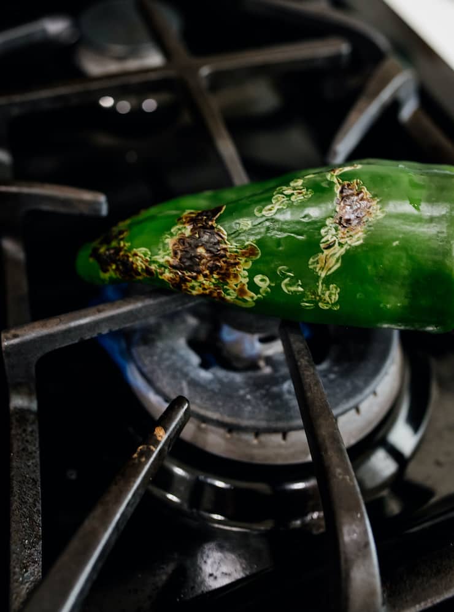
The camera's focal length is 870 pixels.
the burner cap at <264, 387> overall length	94 millimeters
the burner cap at <264, 387> to the burner ring at <296, 482> straight line	35 millimeters
